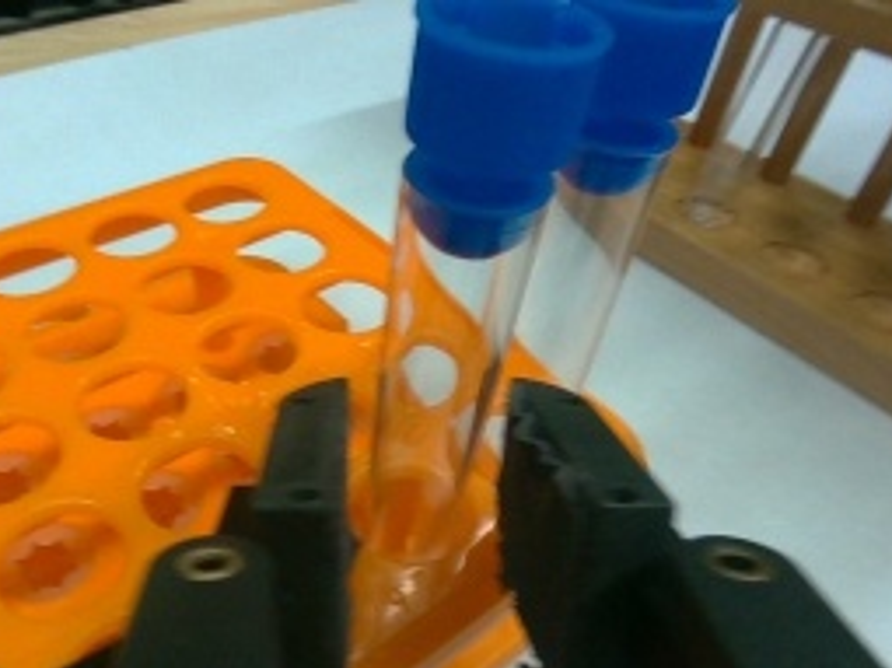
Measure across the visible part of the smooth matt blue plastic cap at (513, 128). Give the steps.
True span ≈ 1.3 cm
Opposite edges: (406, 118), (577, 135)
Span in the image = √((577 - 406)² + (135 - 118)²) = 172 px
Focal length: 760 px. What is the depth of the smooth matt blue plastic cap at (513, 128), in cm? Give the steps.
Depth = focal length · true span / span in the image = 760 · 1.3 / 172 = 5.7 cm
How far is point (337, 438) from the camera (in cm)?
8.6
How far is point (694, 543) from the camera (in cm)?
7.2
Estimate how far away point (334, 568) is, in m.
0.075
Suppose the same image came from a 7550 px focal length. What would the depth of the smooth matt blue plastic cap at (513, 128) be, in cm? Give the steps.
Depth = focal length · true span / span in the image = 7550 · 1.3 / 172 = 57.1 cm
